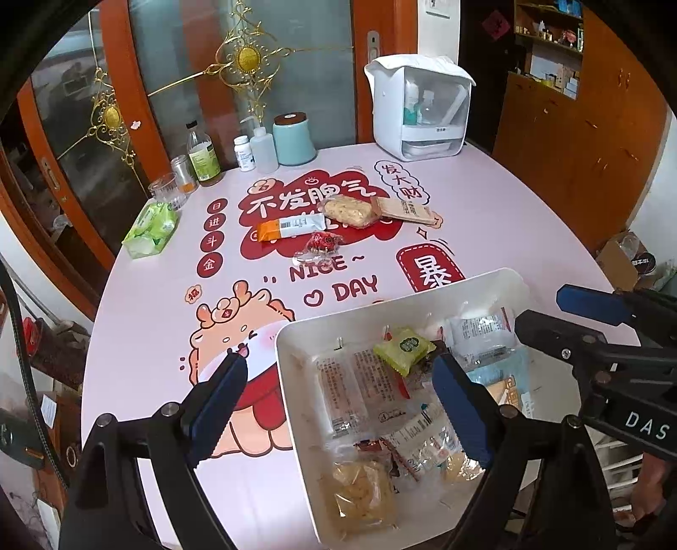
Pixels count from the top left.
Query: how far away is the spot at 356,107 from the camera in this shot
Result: 64.9 centimetres
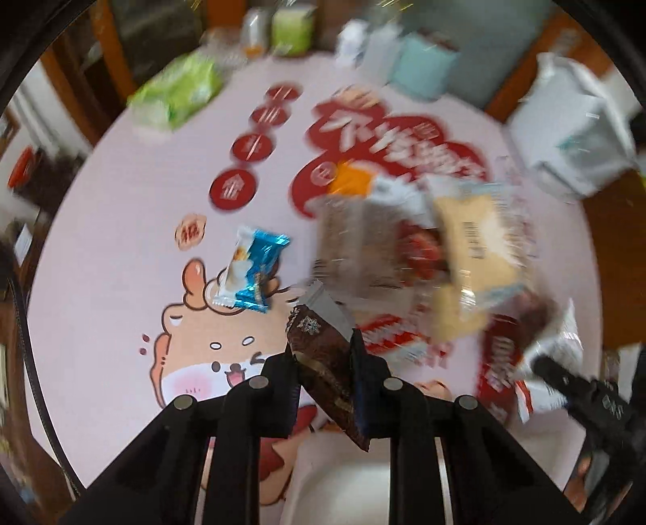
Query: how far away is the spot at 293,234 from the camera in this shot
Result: 22.9 centimetres
